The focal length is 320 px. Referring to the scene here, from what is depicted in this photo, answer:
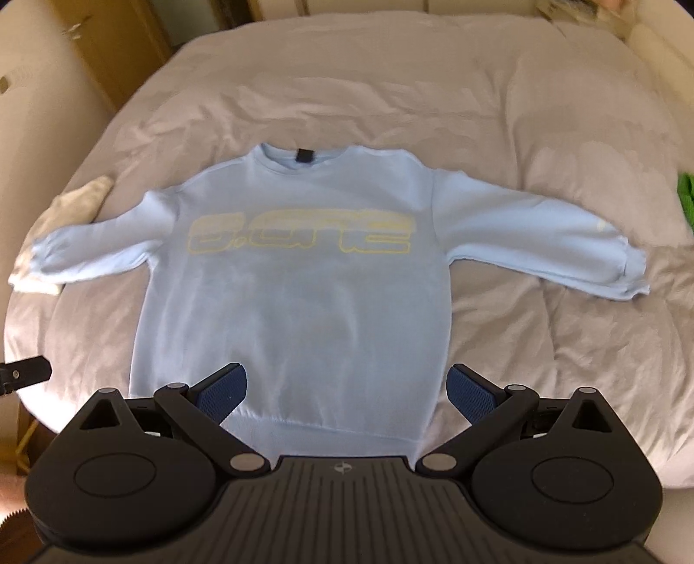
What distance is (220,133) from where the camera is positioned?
626 mm

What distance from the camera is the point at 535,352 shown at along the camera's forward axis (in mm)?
370

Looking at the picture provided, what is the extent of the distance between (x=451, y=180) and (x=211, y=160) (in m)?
0.479

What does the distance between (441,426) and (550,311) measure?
0.226 m

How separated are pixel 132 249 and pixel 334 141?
43.8 cm

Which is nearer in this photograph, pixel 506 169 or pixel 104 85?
pixel 506 169

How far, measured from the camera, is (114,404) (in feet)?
0.229

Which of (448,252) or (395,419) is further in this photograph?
(448,252)

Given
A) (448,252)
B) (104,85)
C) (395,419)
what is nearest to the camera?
(395,419)

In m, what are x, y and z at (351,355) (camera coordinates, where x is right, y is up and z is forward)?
(0.011, -0.074, 0.390)

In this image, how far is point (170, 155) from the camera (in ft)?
2.017

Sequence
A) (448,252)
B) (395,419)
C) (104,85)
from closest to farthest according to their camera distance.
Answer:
(395,419) → (448,252) → (104,85)

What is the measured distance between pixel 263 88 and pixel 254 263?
1.652 ft

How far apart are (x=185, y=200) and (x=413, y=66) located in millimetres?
636

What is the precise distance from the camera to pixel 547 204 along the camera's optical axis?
17.37 inches

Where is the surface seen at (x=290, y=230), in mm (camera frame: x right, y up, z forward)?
(-82, 100, 494)

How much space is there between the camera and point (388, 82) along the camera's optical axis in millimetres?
636

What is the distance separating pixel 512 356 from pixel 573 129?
0.469 metres

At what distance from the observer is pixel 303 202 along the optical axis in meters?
0.521

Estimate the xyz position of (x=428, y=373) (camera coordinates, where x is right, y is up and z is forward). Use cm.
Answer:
(10.1, -9.3, 36.8)

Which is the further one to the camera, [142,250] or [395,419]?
[142,250]

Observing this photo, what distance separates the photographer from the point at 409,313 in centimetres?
40.4

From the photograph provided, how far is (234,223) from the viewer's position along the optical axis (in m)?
0.517
